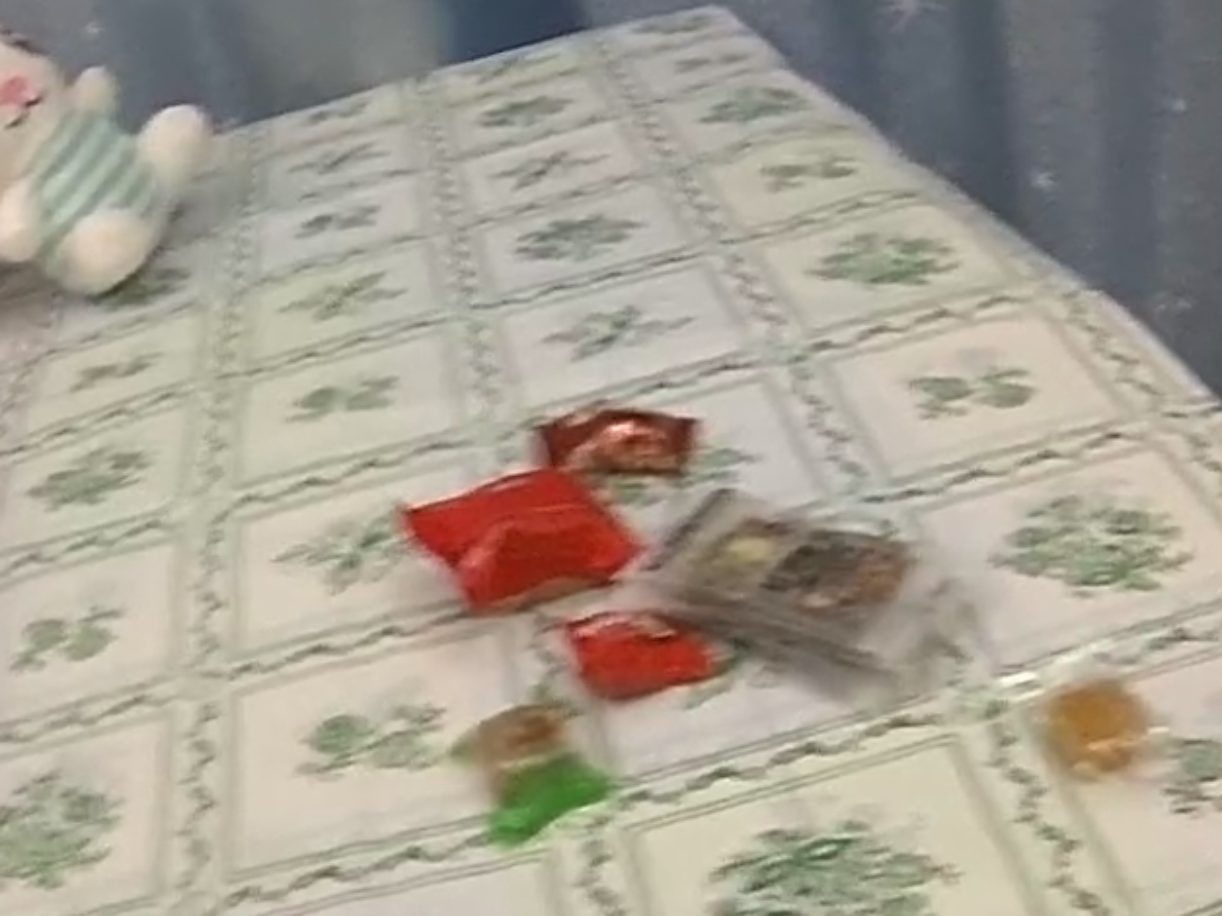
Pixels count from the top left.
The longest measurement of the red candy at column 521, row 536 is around 2 in.
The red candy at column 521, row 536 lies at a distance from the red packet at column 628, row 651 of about 2 in.
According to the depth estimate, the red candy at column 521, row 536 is 16 in from the camera.
